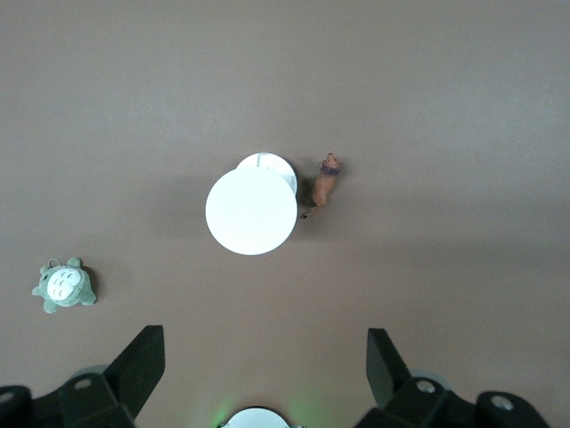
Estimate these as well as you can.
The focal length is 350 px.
Operator: From the viewpoint of this shot, is the spot at (59, 220) under 50 centimeters away? True or false?
Robot: False.
Operator: How far do you reckon the spot at (449, 105) is from the spot at (454, 202)?
Robot: 18 centimeters.
Operator: How much distance separates the camera from the spot at (454, 202)?
Robot: 64 centimeters.
Operator: When you look at this photo, can you tell me which of the two, the spot at (449, 105) or the spot at (348, 396), is positioned farther away from the camera that took it?
Robot: The spot at (348, 396).
Operator: Can you measure the spot at (178, 139) to the spot at (348, 396)?
Robot: 62 centimeters.
Operator: Give me the depth of the spot at (178, 139).
Robot: 64 centimeters.
Operator: From the camera, how far is the spot at (91, 128)?
Robot: 64 centimeters.
Operator: What depth does the camera see the spot at (545, 292) at?
Robot: 67 centimeters.
